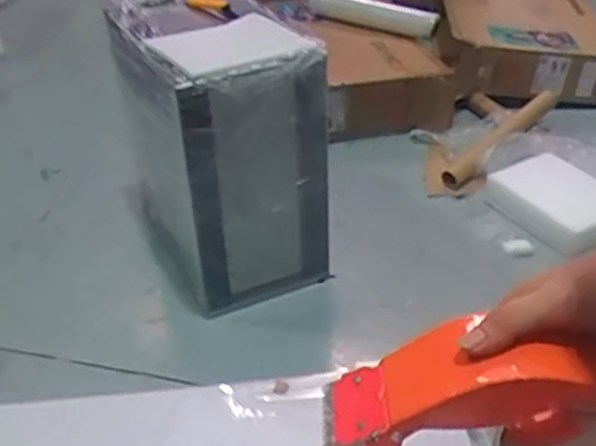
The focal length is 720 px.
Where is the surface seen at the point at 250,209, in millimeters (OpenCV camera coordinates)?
(-104, -29, 1561)

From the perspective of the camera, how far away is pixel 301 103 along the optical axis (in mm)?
1516

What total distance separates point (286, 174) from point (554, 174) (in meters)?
0.795

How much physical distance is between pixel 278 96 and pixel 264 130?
0.077 meters

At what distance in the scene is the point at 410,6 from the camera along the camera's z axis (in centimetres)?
257.5

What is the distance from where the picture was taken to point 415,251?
6.150ft

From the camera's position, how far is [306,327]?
173.8 cm

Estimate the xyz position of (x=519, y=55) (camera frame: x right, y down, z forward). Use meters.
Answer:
(0.694, -0.525, 2.269)

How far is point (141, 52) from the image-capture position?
1447mm

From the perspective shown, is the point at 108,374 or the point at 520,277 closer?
the point at 108,374

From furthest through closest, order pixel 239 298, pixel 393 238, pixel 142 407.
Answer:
pixel 393 238 → pixel 239 298 → pixel 142 407

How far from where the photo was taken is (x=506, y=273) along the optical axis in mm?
1872

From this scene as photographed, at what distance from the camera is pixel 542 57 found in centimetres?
221.3

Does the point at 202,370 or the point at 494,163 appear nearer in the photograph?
the point at 202,370

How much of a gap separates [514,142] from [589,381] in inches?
67.94

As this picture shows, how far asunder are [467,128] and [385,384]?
1.802 metres

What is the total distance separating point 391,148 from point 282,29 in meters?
0.733

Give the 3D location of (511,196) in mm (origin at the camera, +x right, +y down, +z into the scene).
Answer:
(561, -69, 1900)

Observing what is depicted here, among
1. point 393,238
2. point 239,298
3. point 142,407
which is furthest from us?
point 393,238

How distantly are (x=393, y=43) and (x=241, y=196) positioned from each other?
1.023 metres

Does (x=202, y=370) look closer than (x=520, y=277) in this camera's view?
Yes

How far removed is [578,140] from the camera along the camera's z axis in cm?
208.6

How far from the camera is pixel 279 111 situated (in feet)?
4.933
